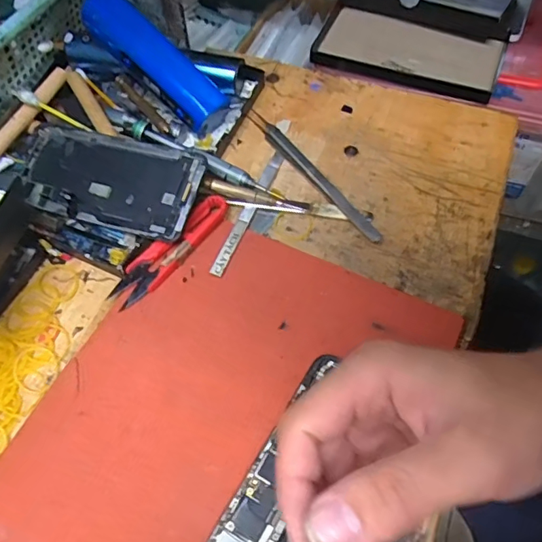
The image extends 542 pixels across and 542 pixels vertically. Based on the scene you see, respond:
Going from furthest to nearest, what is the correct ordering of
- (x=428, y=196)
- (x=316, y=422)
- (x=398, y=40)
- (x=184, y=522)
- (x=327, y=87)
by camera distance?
(x=398, y=40) > (x=327, y=87) > (x=428, y=196) > (x=184, y=522) > (x=316, y=422)

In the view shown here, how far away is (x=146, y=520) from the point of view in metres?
0.266

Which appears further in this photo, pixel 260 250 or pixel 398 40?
pixel 398 40

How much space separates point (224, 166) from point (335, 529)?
0.868ft

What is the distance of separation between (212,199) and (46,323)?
0.452 ft

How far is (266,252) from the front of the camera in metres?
0.347

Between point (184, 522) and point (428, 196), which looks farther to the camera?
point (428, 196)

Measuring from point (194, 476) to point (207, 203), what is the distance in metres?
0.180

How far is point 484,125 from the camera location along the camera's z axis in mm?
408

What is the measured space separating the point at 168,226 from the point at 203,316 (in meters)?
0.065

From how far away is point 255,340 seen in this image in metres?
0.315

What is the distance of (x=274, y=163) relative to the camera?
39.4 cm

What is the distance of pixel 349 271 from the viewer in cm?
34.0

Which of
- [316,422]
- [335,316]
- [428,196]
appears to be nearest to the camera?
[316,422]

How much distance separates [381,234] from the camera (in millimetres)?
358

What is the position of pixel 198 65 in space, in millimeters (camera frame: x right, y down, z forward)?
(-59, -167, 415)

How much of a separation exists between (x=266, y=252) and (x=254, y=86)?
0.540 feet

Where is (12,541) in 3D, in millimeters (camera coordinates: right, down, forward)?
(-133, 139, 262)

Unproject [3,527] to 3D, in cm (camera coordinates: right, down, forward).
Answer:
(-14.0, 13.4, 26.6)

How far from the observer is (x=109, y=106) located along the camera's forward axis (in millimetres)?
419

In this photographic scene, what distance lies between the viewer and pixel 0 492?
0.906 ft

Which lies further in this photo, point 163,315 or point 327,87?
point 327,87

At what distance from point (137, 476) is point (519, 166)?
444mm
